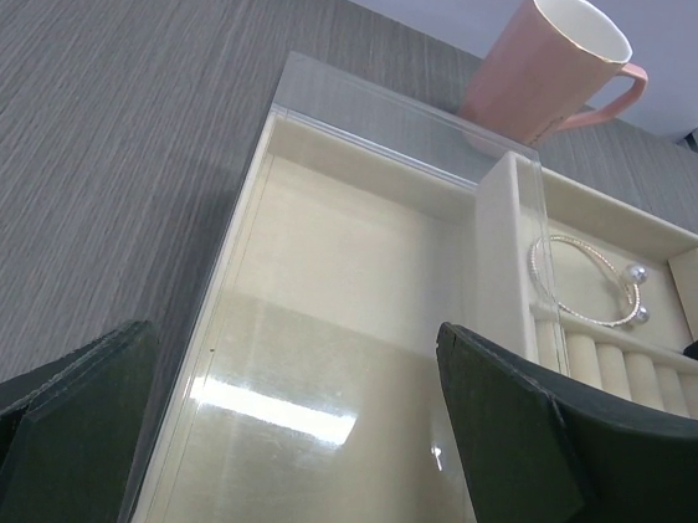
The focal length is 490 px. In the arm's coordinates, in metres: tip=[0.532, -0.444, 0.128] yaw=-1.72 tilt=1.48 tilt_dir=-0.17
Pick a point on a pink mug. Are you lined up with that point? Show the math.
Pink mug: at (560, 49)
Going straight down, the gripper lands at: (236, 427)
Gap right in the picture ≈ 0.178 m
Gap up in the picture ≈ 0.231 m
Picture right, in the arm's axes = (cos(yaw), sin(yaw)) = (cos(-1.72), sin(-1.72)) = (-0.149, -0.989)
Picture up, in the arm's axes = (-sin(yaw), cos(yaw)) = (0.989, -0.149)
Move = gap right × picture right + gap up × picture up = 0.178 × (-0.149, -0.989) + 0.231 × (0.989, -0.149) = (0.202, -0.210) m
Target = tip + move = (0.532, -0.444) + (0.202, -0.210) = (0.734, -0.654) m
Distance to move = √(0.202² + (-0.210)²) = 0.291 m
Lined up (within 0.02 m)? 0.291 ≥ 0.02, so no
